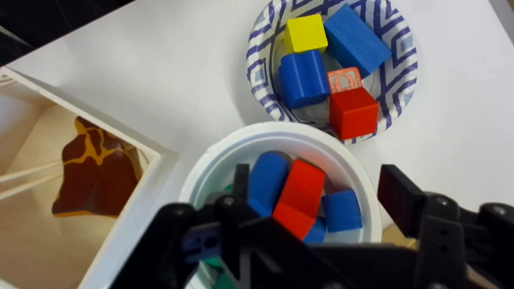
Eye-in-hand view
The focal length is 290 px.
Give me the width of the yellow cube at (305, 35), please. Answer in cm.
Probably around 3.8 cm.

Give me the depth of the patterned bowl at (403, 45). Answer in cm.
I'd say 26.3 cm.

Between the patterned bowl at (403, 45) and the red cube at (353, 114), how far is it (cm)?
roughly 9.2 cm

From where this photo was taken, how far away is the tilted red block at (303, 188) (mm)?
I'd say 216 mm.

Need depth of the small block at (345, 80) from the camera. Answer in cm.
That's 25.9 cm.

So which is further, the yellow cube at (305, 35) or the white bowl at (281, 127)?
I think the yellow cube.

